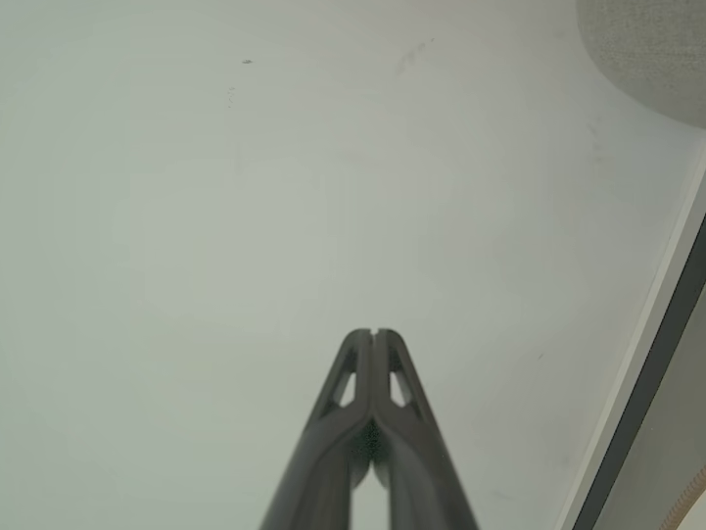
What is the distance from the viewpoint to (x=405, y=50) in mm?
505

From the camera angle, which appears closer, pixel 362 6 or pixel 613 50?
pixel 613 50

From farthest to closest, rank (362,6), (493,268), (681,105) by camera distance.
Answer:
1. (493,268)
2. (362,6)
3. (681,105)

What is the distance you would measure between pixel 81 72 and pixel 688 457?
2.853 ft

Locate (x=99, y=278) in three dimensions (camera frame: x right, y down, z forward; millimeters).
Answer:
(-309, 17, 595)

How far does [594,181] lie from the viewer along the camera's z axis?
549 millimetres

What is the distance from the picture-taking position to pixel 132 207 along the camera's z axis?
564 mm

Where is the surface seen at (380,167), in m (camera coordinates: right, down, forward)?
(0.031, -0.109, 0.546)

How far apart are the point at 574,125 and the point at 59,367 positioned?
0.710m

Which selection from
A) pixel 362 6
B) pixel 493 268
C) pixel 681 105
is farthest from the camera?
pixel 493 268

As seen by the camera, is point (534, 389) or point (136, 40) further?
point (534, 389)

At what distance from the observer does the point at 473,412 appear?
667 mm

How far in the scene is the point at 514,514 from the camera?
74.2 centimetres

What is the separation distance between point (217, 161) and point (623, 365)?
0.596 meters

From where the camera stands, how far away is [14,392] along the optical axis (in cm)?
65.2

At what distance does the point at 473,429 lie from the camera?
67.7 centimetres

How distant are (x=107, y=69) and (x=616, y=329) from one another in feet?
2.229

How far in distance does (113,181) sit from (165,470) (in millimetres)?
432

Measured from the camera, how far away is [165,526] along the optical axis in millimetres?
750

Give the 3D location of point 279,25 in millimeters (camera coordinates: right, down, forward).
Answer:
(-73, -236, 499)

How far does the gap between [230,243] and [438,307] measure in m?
0.268

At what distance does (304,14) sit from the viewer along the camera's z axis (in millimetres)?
495

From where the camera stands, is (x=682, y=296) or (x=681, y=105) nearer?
(x=681, y=105)
